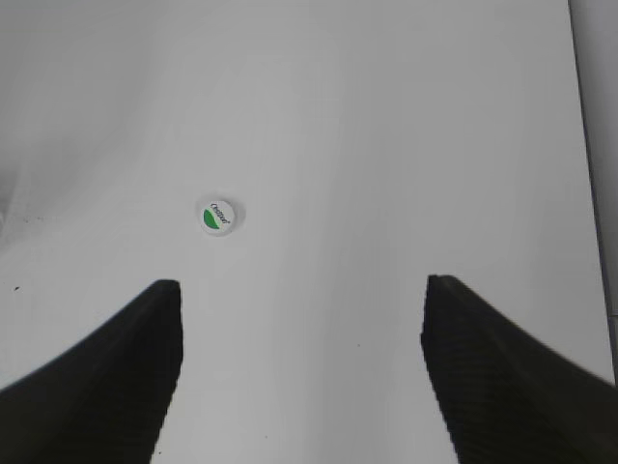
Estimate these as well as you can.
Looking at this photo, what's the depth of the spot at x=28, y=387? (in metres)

0.074 metres

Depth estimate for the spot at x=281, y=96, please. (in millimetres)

444 millimetres

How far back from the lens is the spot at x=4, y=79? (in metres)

0.431 metres

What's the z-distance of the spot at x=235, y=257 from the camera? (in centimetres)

40.8 centimetres

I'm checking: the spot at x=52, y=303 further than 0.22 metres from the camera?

yes

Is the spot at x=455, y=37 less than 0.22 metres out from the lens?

no

